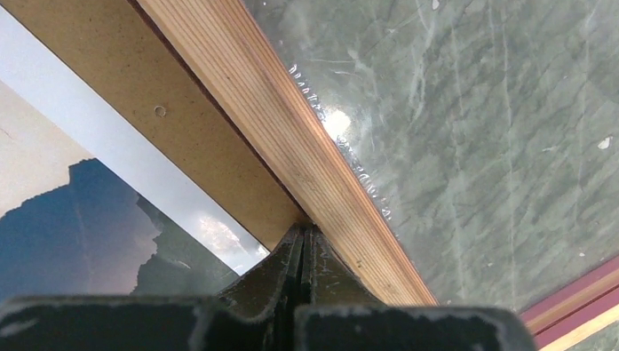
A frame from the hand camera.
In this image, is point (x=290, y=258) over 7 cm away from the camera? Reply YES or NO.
YES.
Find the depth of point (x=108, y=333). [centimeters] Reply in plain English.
Estimated at 3.2 cm.
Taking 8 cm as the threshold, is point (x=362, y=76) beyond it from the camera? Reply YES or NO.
YES.
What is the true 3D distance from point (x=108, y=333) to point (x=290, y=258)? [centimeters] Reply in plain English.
Around 7.3 cm, point to point.
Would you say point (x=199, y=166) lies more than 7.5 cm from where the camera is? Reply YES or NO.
YES.
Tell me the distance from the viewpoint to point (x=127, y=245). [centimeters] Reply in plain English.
I'd say 14.0 cm.
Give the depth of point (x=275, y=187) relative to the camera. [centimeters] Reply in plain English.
Looks like 14.0 cm.
